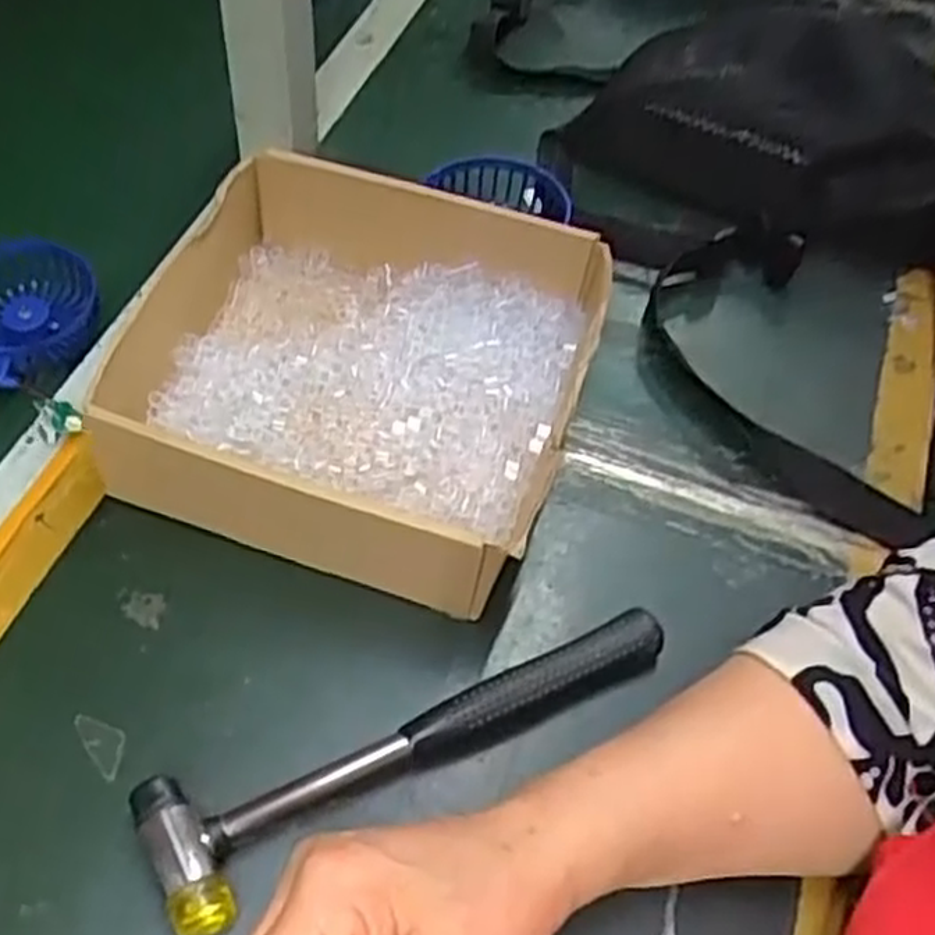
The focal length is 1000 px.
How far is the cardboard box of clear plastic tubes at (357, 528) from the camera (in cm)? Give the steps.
Endpoints: (129, 316), (560, 463)
Real size ≈ 23.4 cm
Size in pixels = √((560 − 129)² + (463 − 316)²) = 455 px
Distance from the camera = focal length × real size ÷ size in pixels = 1000 × 23.4 ÷ 455 = 51.4 cm
